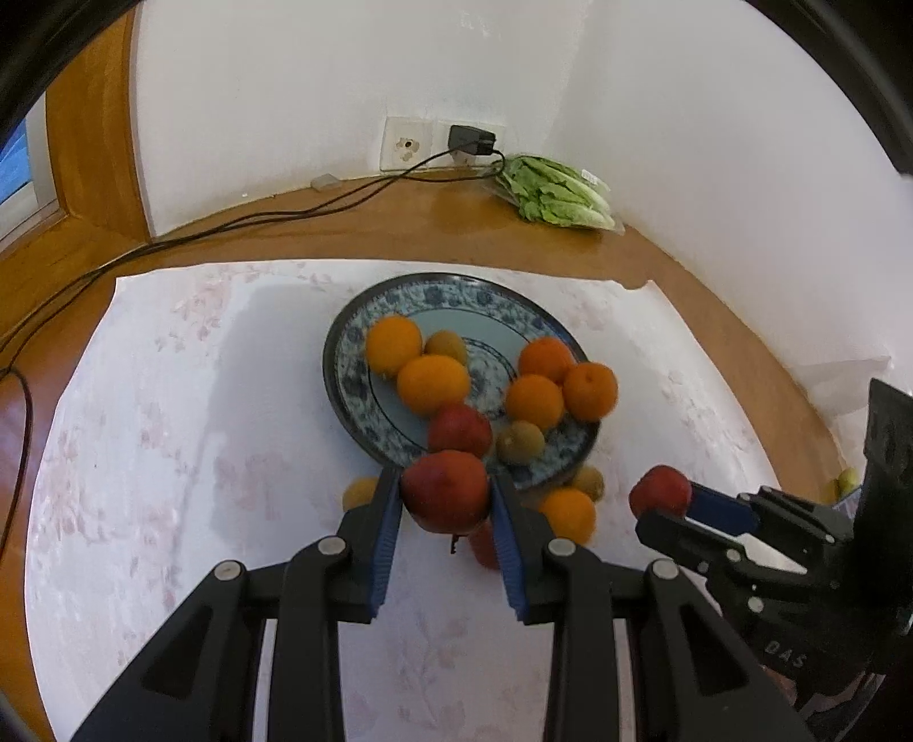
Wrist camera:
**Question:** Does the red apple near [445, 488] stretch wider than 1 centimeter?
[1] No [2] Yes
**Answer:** 2

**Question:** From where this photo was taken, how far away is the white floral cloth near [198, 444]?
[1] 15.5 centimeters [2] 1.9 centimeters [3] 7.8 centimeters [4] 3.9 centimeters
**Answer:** 1

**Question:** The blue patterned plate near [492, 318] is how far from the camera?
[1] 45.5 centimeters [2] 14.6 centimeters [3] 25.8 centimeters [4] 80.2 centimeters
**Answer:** 3

